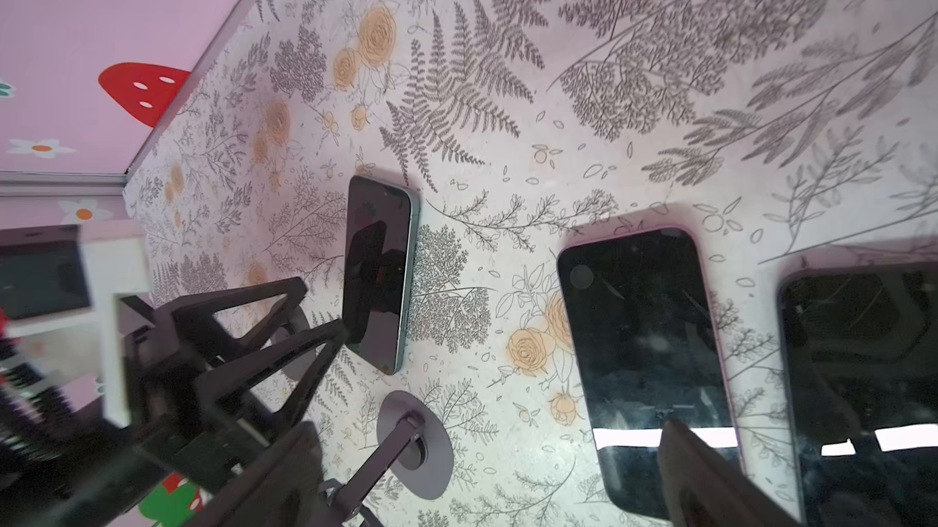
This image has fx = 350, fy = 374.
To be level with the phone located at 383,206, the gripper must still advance 19cm.
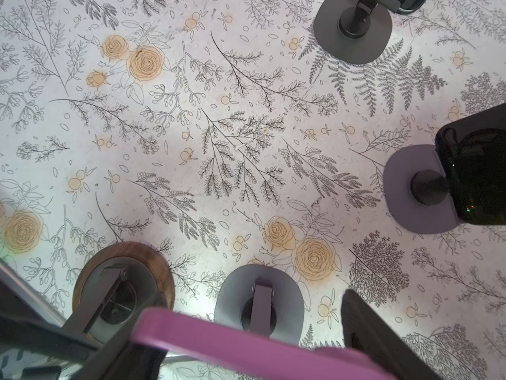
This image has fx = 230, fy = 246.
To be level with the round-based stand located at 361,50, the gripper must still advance 22cm.
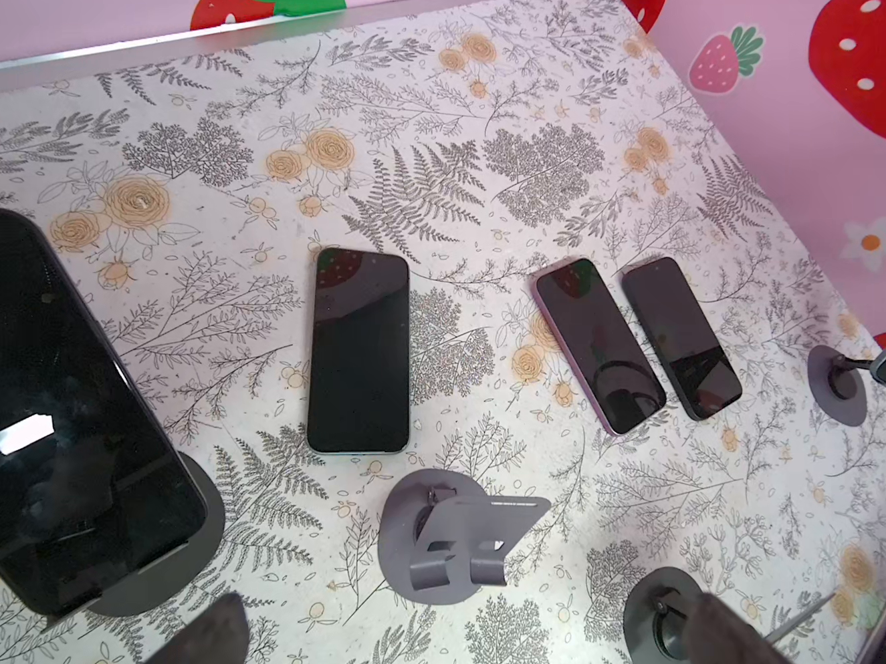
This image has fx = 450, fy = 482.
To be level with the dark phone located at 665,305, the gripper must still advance 33cm.
